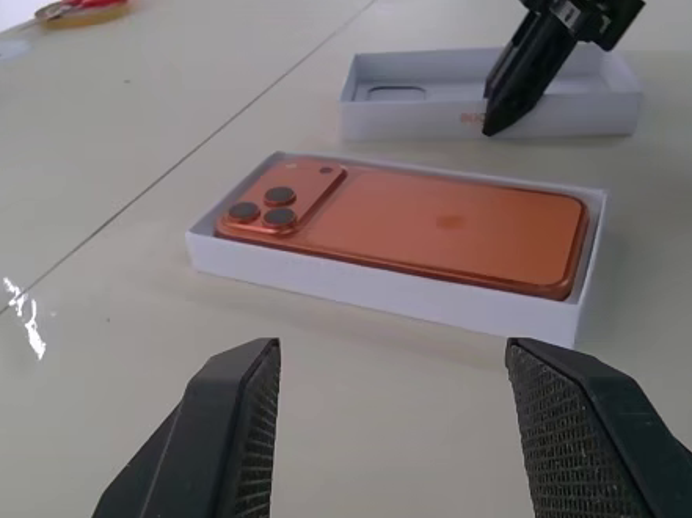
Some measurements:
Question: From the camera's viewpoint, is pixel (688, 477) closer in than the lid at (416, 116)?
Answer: yes

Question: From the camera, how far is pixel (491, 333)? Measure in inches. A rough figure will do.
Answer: 9 in

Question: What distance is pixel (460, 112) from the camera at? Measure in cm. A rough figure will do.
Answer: 38 cm

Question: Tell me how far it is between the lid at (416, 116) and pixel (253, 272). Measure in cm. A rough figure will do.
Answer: 17 cm

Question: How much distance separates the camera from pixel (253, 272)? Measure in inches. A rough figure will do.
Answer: 11 in

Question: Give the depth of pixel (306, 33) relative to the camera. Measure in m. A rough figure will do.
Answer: 0.61 m

